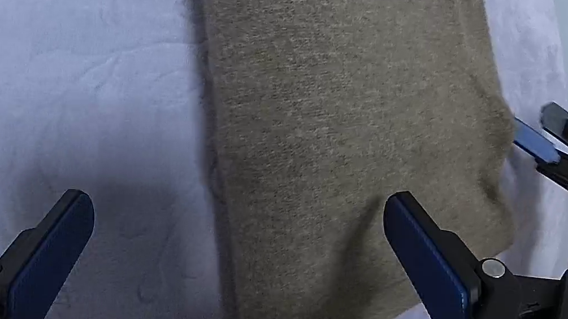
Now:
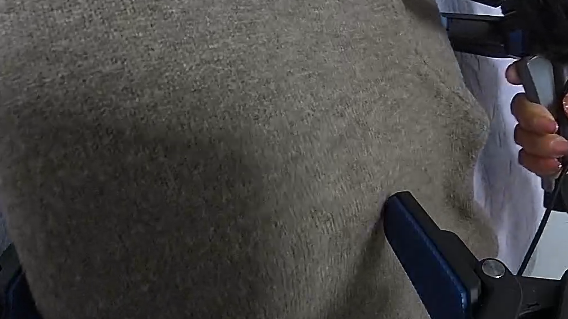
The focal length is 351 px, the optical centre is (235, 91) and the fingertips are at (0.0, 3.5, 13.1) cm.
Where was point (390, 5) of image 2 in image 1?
[458, 22]
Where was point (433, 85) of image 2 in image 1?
[479, 87]
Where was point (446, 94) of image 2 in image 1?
[488, 96]
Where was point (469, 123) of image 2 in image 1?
[503, 122]
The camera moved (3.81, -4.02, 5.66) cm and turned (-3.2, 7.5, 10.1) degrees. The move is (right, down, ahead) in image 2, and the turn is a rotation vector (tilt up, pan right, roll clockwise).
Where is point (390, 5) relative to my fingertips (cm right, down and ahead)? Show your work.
In image 1: (458, 22)
Lens distortion: too large to triangulate
Depth ≈ 13.4 cm
Right of the camera ≈ 6.5 cm
Down from the camera ≈ -3.6 cm
Offset = (right, down, depth) − fingertips = (6.5, -3.6, 13.4) − (0.0, 3.5, 13.1) = (6.5, -7.1, 0.3) cm
Between the fingers? no
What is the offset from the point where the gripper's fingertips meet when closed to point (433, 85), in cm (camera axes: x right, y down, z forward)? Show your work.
In image 1: (479, 87)
Lens distortion: too large to triangulate
Depth ≈ 14.0 cm
Right of the camera ≈ 8.9 cm
Down from the camera ≈ -0.3 cm
Offset = (right, down, depth) − fingertips = (8.9, -0.3, 14.0) − (0.0, 3.5, 13.1) = (8.9, -3.8, 0.9) cm
Between the fingers? no
